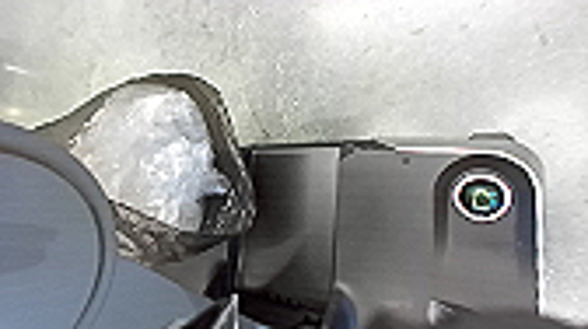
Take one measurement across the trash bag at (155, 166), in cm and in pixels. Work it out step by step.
Real span: about 24.5 cm
Opposite edges: (115, 86), (197, 249)
Span in the image = sqrt((197 - 115)^2 + (249 - 86)^2) = 182 px
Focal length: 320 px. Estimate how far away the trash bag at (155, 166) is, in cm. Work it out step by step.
Distance from the camera = focal length * real span / span in the image = 320 * 24.5 / 182 = 43.1 cm
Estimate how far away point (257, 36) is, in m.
0.82
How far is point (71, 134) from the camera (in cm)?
40.7
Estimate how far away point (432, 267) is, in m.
0.38
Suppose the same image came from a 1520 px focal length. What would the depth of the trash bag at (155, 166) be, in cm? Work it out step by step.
Distance from the camera = focal length * real span / span in the image = 1520 * 24.5 / 182 = 204.6 cm
